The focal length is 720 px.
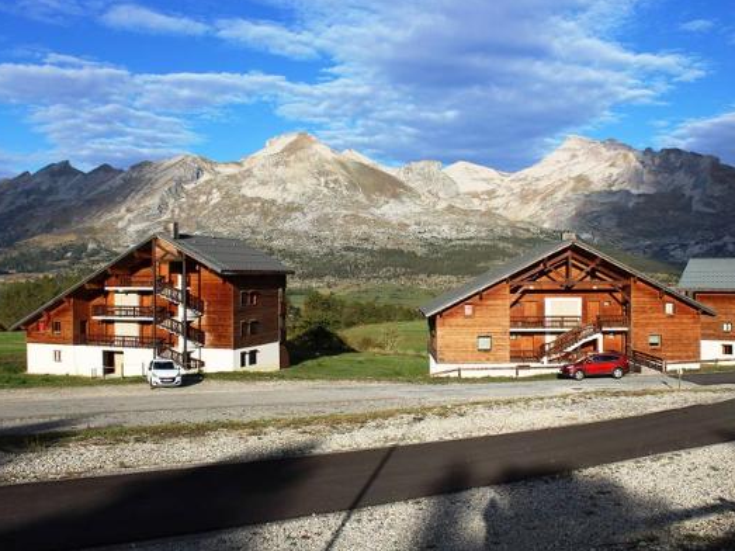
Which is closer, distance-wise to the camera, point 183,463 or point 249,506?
point 249,506

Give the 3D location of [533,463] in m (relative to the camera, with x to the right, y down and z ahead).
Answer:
(5.23, 5.92, 22.57)

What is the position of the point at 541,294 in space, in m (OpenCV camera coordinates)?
(12.93, 1.41, 52.94)

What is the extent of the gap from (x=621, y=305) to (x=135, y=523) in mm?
43377

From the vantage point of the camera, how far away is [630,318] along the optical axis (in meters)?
51.7

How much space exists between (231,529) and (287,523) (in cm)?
131

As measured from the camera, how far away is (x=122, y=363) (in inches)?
2171

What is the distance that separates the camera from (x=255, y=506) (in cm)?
1840

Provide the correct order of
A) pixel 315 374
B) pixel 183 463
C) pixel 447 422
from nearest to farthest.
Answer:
pixel 183 463 → pixel 447 422 → pixel 315 374

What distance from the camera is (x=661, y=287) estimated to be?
51347mm

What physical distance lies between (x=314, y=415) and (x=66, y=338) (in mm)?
32949

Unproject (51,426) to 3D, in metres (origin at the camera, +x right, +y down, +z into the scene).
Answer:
(-13.08, 6.25, 29.78)

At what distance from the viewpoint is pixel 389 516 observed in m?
17.5

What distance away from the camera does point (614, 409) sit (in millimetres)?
31505

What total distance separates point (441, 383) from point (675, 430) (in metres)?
19.7

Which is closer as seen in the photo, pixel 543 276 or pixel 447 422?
pixel 447 422

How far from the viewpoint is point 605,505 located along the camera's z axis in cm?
1832

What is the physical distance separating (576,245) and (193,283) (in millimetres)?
28362

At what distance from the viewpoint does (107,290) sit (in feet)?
187

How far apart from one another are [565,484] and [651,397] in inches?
664

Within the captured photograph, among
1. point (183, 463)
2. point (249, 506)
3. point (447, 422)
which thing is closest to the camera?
point (249, 506)

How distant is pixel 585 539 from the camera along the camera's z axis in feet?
52.6

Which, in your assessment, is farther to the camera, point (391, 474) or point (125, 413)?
point (125, 413)
